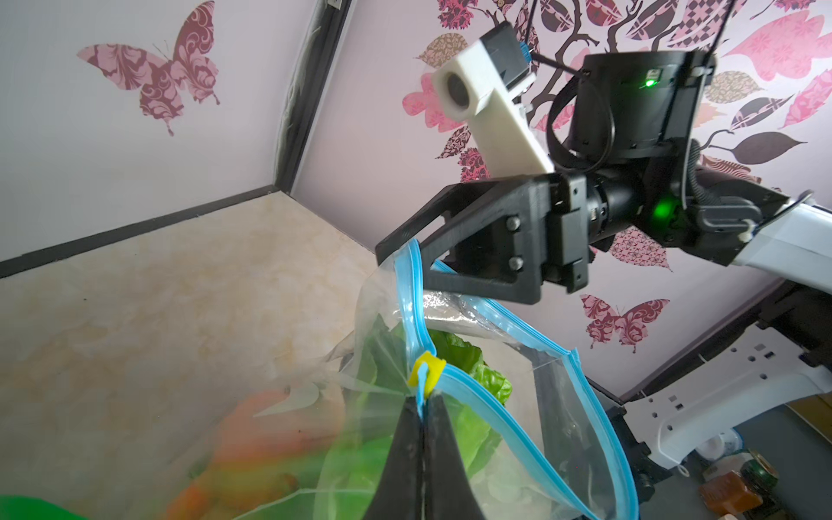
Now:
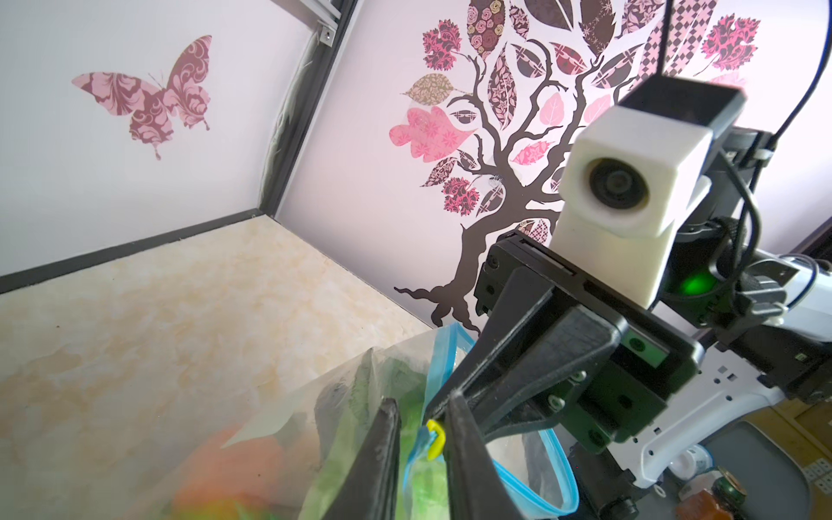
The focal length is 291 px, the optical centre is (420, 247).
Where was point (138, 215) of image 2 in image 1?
[156, 192]
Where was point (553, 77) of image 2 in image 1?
[582, 30]
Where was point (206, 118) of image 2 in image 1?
[216, 92]
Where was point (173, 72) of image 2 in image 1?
[178, 42]
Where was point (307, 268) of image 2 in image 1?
[322, 243]
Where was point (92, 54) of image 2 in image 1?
[93, 24]
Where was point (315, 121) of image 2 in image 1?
[326, 92]
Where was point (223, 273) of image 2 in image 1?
[240, 249]
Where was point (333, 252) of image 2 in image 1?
[348, 228]
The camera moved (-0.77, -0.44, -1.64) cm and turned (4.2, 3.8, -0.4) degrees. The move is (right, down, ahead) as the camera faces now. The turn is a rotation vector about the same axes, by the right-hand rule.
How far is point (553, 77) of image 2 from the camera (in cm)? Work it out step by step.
Match in image 1: (582, 30)
Lens distortion: small, but non-square pixels can throw off triangulation
Depth by eye ≈ 56.4 cm
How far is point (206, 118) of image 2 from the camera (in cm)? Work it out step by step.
Match in image 1: (216, 92)
Lens distortion: small, but non-square pixels can throw off triangulation
Depth by eye ≈ 49.2 cm
